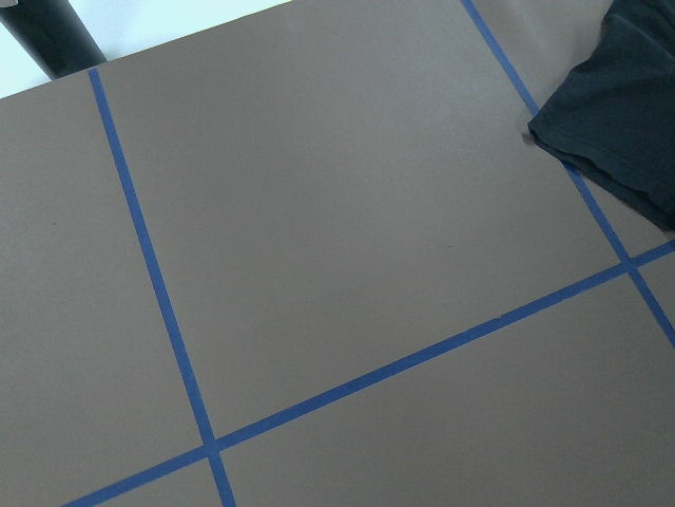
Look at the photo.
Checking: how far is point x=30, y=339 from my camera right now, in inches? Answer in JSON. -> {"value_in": 17.0}
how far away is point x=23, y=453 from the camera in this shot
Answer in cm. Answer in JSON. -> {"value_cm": 40.3}
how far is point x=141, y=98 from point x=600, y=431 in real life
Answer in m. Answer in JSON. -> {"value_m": 0.528}
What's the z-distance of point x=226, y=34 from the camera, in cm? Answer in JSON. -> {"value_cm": 52.4}
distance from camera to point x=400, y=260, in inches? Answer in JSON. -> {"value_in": 17.8}
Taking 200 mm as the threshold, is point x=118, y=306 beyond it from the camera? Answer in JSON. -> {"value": true}
